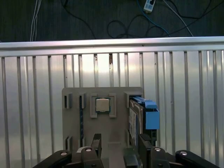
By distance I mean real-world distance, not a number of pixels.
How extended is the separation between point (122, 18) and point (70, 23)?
0.450m

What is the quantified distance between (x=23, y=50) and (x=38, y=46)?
0.045m

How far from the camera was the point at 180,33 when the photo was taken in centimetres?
122.4

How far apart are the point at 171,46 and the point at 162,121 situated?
0.200 metres

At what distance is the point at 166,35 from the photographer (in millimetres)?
1220

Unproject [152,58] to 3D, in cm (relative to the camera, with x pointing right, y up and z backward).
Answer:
(10.9, 7.4, -36.7)

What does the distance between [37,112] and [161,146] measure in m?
0.339

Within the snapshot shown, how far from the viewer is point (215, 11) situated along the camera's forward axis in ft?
4.060

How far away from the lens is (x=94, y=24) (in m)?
1.201

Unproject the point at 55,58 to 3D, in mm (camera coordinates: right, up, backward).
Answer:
(-147, 72, -361)

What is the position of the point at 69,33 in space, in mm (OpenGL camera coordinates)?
(-361, 454, -1198)

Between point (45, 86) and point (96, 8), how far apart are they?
1.080 m

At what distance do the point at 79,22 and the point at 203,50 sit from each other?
3.560 feet

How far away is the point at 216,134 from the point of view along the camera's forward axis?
37.5 cm

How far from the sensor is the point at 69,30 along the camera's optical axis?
3.929 ft

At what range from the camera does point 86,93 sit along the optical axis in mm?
353

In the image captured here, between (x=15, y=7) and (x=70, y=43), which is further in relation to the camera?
(x=15, y=7)

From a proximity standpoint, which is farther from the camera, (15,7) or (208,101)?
(15,7)

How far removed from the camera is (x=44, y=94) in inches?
14.17

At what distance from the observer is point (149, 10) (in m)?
1.192

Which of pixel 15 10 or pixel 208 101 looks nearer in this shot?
pixel 208 101
